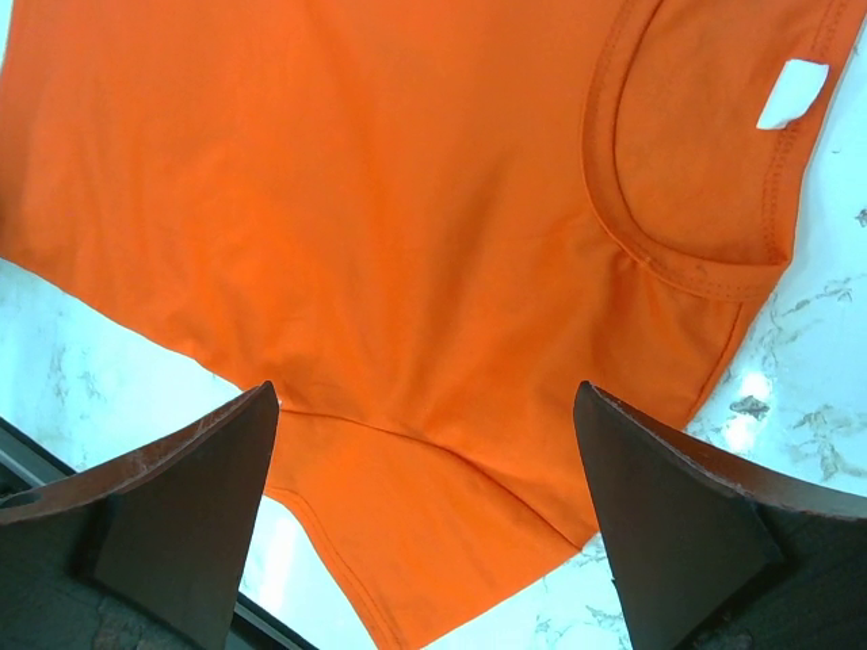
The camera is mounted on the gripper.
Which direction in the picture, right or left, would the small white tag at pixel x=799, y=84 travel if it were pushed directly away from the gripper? Right.
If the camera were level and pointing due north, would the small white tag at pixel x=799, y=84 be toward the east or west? East.
